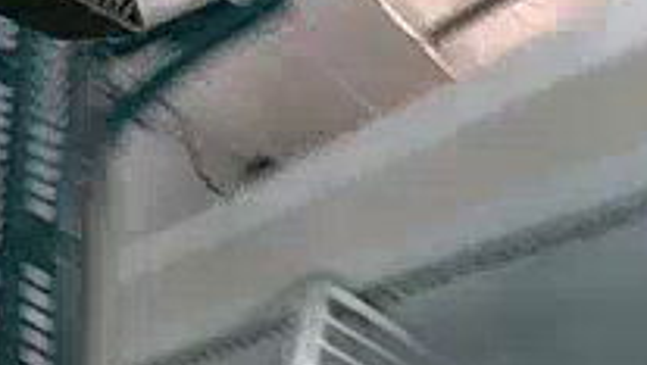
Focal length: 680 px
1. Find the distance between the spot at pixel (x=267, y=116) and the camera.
136.4 cm
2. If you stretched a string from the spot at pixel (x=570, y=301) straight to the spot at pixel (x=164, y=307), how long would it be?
29.5 cm
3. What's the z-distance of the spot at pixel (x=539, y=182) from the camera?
32.7 cm
